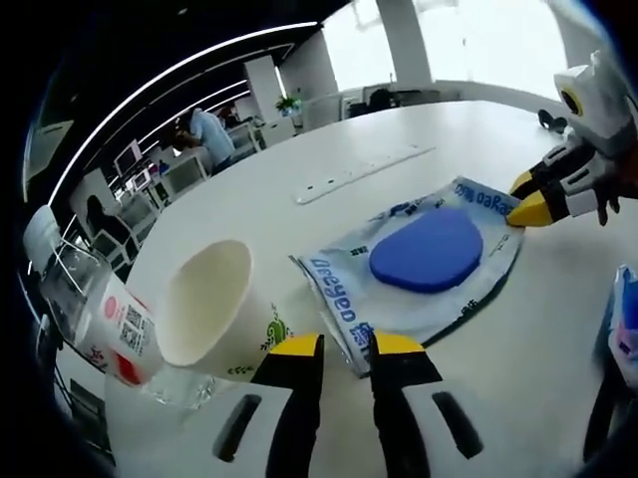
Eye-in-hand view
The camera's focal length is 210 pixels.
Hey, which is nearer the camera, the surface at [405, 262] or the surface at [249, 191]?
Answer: surface at [405, 262]
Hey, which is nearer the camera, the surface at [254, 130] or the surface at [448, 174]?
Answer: surface at [448, 174]
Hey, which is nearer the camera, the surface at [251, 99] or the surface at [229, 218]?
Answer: surface at [229, 218]
